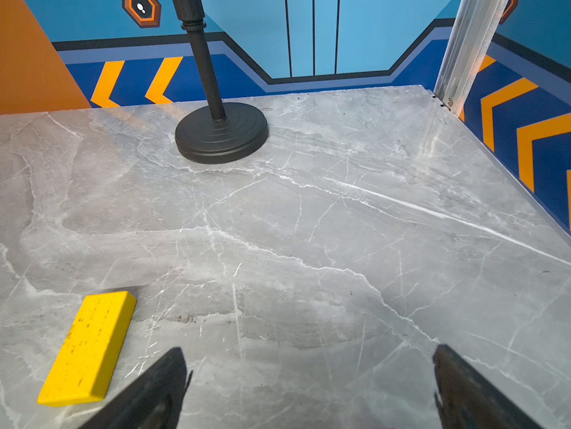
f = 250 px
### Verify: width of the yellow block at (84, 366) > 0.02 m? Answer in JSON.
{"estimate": true}

